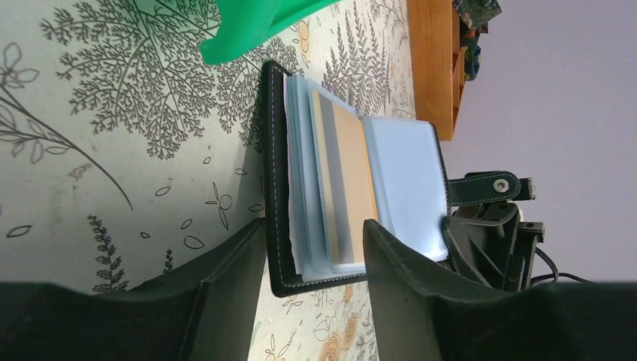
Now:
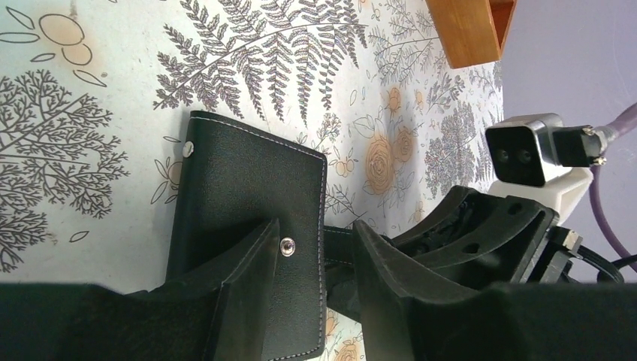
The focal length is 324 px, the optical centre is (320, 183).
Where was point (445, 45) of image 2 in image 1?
hidden
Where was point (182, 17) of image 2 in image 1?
[336, 46]
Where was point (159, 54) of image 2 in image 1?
[326, 61]
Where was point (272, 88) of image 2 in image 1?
[355, 106]
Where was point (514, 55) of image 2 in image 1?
[444, 147]
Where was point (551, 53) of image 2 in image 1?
[469, 152]
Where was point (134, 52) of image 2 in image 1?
[319, 55]
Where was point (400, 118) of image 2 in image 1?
hidden
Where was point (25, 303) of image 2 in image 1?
on the gripper
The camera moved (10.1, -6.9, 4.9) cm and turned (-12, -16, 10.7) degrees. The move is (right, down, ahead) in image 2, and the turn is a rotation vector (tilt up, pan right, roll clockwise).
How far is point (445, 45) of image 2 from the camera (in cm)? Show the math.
Match in image 1: hidden, so can't triangulate
Depth by eye ≈ 32.4 cm
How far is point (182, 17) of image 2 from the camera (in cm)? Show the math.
Match in image 1: (336, 46)
Lens distortion: small
Corrected for the turn = (336, 46) rotated by (12, 16, -10.7) degrees = (400, -62)
Parallax in x = 400 - 182 = 218 px
Pixels from centre = 400 - 320 = 80 px
Depth = (focal length × move right - pixels from centre × move ahead) / parallax = (324 × 10.1 - 80 × 4.9) / 218 = (3272.4 - 392) / 218 = 2880.4 / 218 = 13.2 cm
